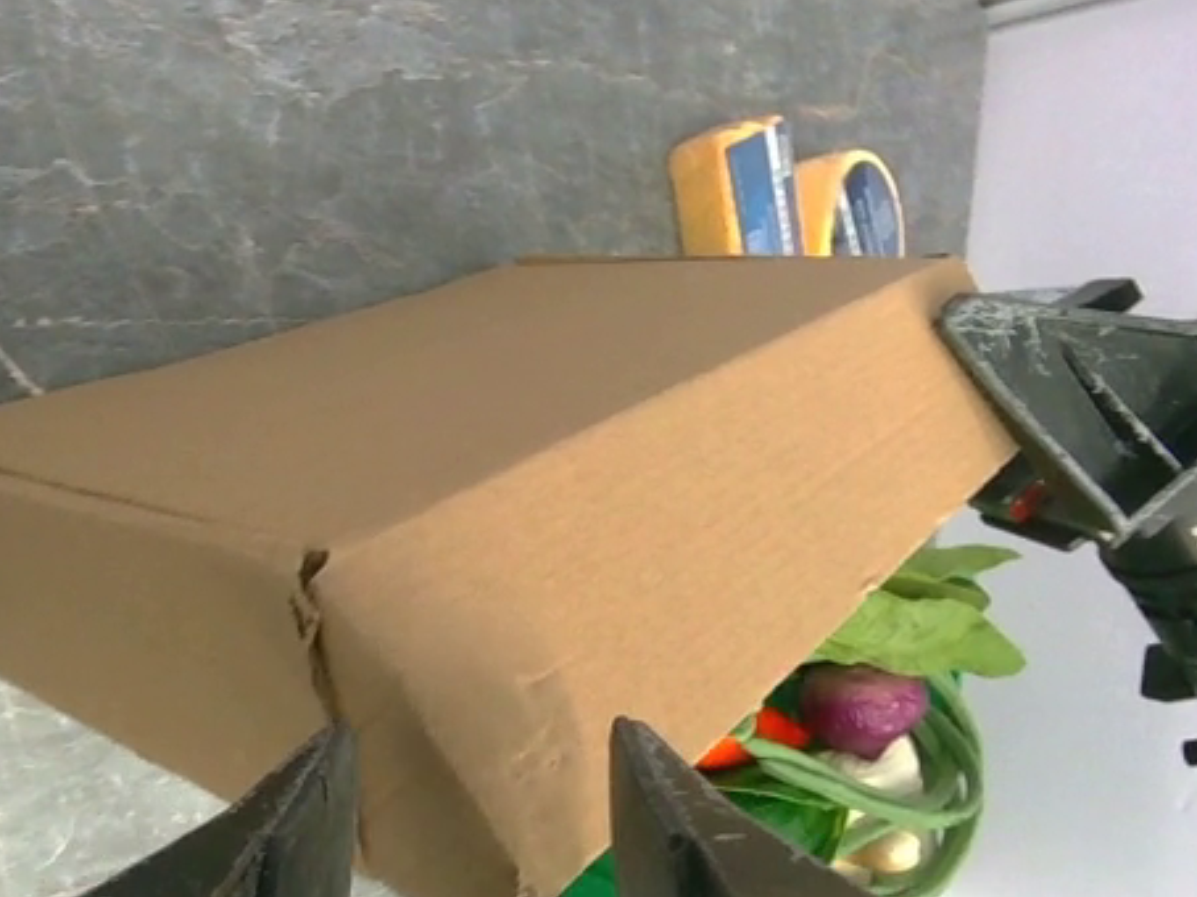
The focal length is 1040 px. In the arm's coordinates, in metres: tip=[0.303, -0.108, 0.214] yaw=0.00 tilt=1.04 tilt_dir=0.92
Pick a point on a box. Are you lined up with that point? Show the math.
Box: pixel (473, 521)
Where the gripper would land if it went straight down: (457, 734)
Gap right in the picture ≈ 0.012 m
Gap up in the picture ≈ 0.031 m
Picture right, in the arm's axes = (cos(yaw), sin(yaw)) = (cos(0.00), sin(0.00)) = (1.000, 0.000)
Picture up, in the arm's axes = (-sin(yaw), cos(yaw)) = (0.000, 1.000)
Move = gap right × picture right + gap up × picture up = 0.012 × (1.000, 0.000) + 0.031 × (0.000, 1.000) = (0.012, 0.031) m
Goal = tip + move = (0.303, -0.108) + (0.012, 0.031) = (0.315, -0.077) m
Length of the move = √(0.012² + 0.031²) = 0.033 m
Lined up (within 0.02 m)? 0.033 ≥ 0.02, so no
